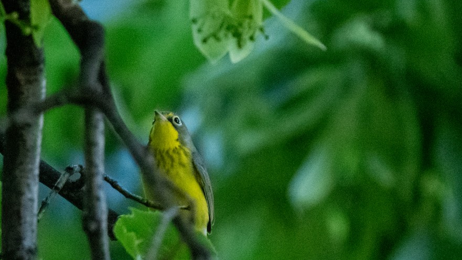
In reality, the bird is 1.8 inches wide.
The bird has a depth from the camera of 35.2 inches.
